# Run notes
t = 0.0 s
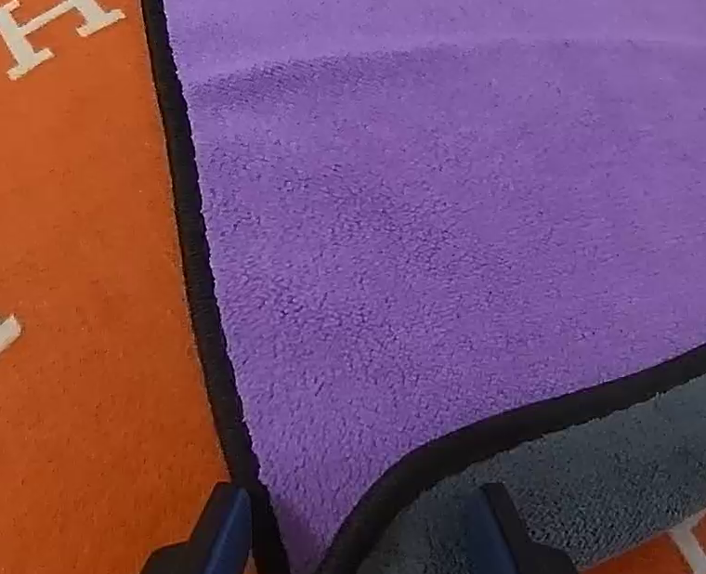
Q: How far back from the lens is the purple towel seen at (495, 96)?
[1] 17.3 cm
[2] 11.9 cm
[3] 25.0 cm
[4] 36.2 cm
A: 1
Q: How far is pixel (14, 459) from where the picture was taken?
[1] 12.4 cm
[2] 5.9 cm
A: 1
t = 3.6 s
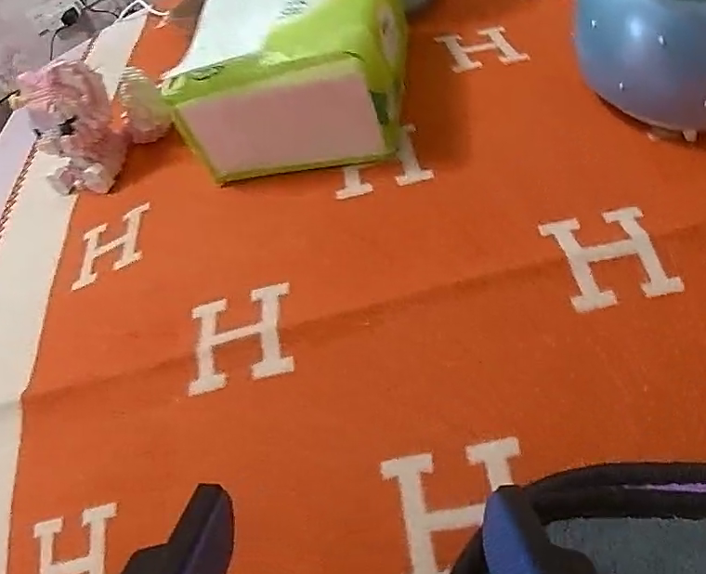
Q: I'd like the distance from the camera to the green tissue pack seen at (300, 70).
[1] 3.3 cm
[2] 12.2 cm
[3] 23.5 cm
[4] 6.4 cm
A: 3
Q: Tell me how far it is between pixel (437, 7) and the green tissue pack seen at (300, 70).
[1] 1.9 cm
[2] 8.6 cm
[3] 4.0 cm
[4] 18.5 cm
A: 4
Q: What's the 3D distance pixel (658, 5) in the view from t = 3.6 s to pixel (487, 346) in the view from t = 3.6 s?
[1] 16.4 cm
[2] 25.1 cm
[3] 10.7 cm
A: 1
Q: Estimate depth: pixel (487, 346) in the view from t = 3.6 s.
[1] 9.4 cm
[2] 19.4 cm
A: 2
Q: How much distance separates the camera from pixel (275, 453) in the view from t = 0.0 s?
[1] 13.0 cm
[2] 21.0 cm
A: 1
